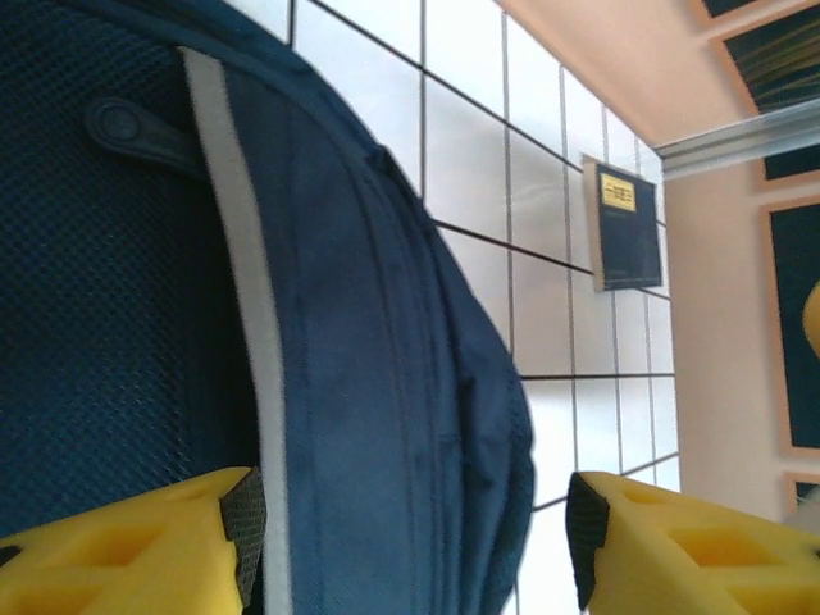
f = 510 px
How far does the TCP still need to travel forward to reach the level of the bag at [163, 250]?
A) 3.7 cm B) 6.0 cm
B
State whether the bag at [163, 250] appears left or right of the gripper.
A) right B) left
B
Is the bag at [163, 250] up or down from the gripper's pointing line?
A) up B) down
A
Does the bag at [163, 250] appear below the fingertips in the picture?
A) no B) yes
A
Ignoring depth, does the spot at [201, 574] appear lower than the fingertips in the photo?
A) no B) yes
B
